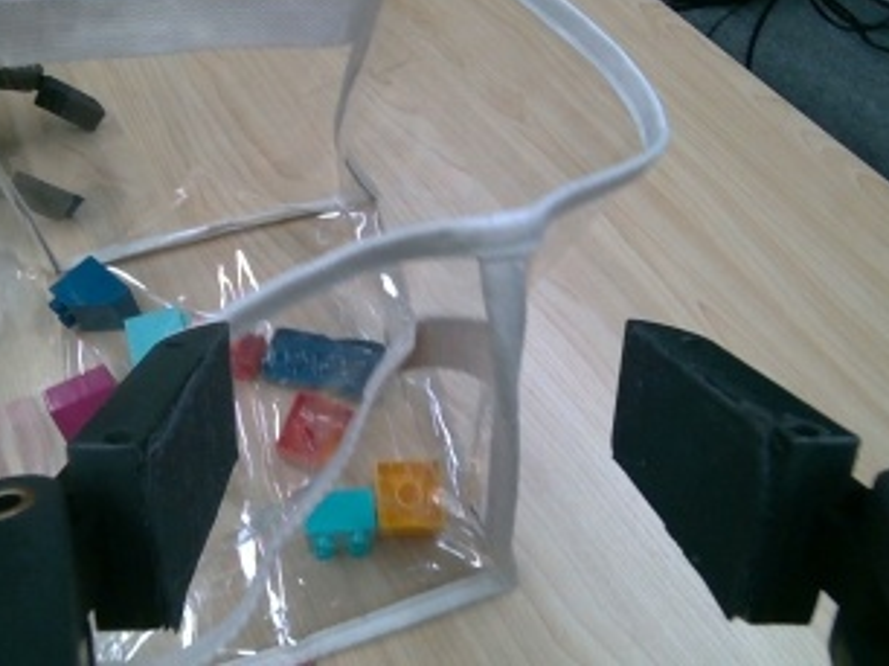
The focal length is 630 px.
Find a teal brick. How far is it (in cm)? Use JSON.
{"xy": [341, 522], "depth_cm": 27.9}
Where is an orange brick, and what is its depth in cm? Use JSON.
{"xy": [411, 495], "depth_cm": 29.5}
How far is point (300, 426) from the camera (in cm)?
31.6
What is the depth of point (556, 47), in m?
0.482
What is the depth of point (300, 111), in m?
0.446
